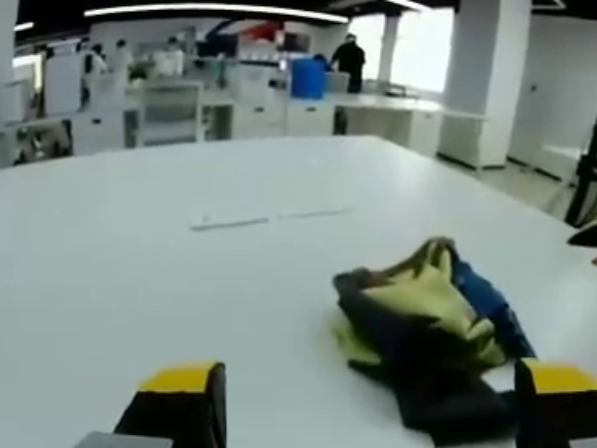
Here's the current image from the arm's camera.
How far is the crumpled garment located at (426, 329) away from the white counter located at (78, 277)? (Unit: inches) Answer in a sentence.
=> The Euclidean distance from the crumpled garment located at (426, 329) to the white counter located at (78, 277) measures 16.7in.
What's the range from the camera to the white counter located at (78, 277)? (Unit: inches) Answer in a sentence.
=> The white counter located at (78, 277) is at a depth of 15.3in.
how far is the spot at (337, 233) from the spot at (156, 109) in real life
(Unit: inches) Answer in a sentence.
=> Measured in 3D, the distance from the spot at (156, 109) to the spot at (337, 233) is 80.0in.
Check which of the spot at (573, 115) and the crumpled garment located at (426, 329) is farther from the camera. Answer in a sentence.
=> Of the spot at (573, 115) and the crumpled garment located at (426, 329), the one sitting further away is the spot at (573, 115).
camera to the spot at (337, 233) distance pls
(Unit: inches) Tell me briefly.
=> The camera depth at the spot at (337, 233) is 21.1in.
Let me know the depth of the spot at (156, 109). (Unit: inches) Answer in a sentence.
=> In this image, the depth of the spot at (156, 109) is roughly 82.6in.
